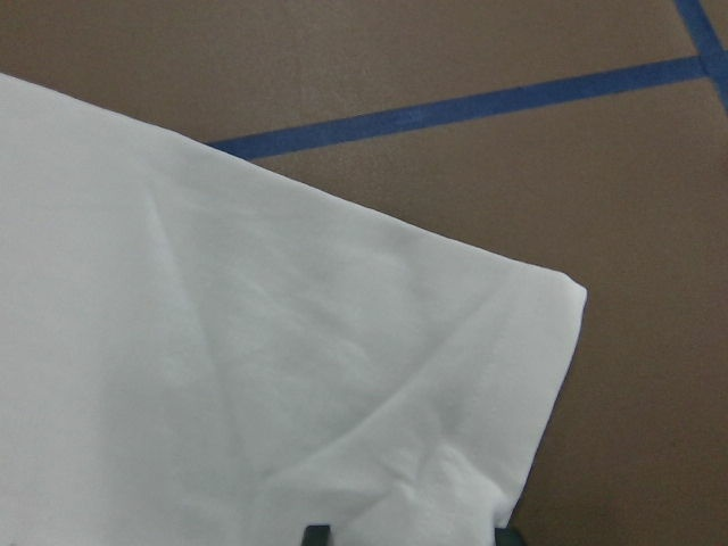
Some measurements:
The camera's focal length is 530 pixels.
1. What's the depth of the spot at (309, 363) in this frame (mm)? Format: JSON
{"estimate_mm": 171}
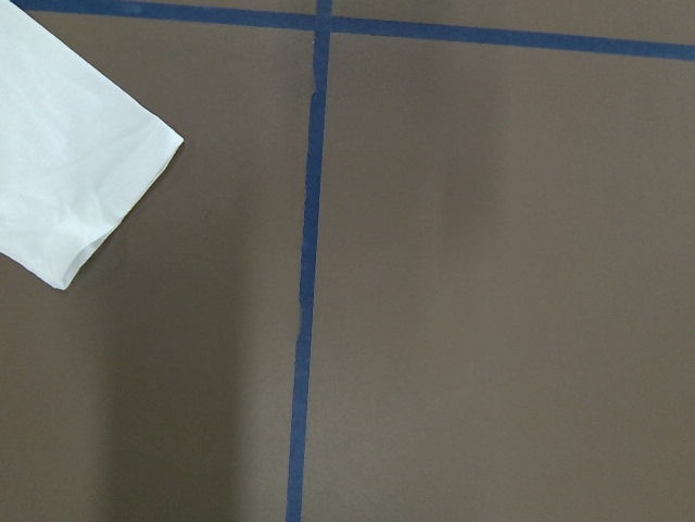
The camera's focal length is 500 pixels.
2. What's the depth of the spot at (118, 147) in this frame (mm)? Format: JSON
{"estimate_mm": 320}
